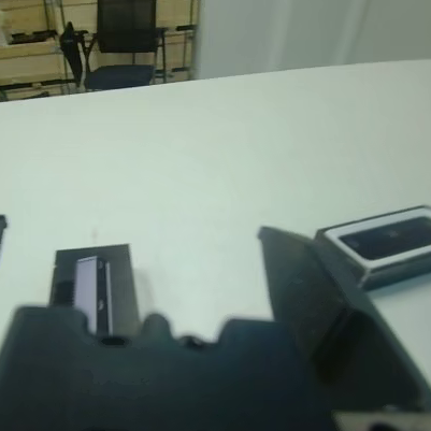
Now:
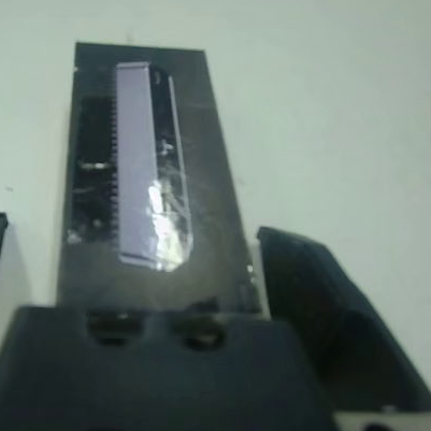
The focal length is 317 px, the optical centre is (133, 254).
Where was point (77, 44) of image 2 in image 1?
[57, 251]
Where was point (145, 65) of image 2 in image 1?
[94, 258]
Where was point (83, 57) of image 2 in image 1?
[59, 258]
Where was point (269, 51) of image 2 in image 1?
[181, 227]
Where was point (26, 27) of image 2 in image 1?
[30, 237]
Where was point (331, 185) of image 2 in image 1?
[221, 309]
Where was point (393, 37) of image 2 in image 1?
[270, 199]
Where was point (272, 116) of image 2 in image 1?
[182, 269]
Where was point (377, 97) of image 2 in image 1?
[255, 244]
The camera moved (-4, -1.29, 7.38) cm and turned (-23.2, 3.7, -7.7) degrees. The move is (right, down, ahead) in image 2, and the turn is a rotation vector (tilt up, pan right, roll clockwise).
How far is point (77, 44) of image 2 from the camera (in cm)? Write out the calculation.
Match in image 1: (57, 251)
Lens distortion: small
Without the rotation = (57, 251) rotated by (23.2, -3.7, 7.7) degrees = (37, 100)
Disparity in y = 100 - 44 = 56 px
Pixels from centre = 100 - 254 = -154 px
Depth = (focal length * move down - pixels from centre * move ahead) / disparity = (317 * (-1.29) - (-154) * 7.38) / 56 = (-408.93 - (-1136.52)) / 56 = 727.59 / 56 = 13.0 cm
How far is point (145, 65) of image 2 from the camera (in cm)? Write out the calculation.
Match in image 1: (94, 258)
Lens distortion: small
Without the rotation = (94, 258) rotated by (23.2, -3.7, 7.7) degrees = (78, 115)
Disparity in x = 78 - 145 = -67 px
Pixels from centre = 78 - 133 = -55 px
Depth = (focal length * move right - pixels from centre * move ahead) / disparity = (317 * (-4) - (-55) * 7.38) / (-67) = (-1268 - (-405.9)) / (-67) = -862.1 / (-67) = 12.9 cm
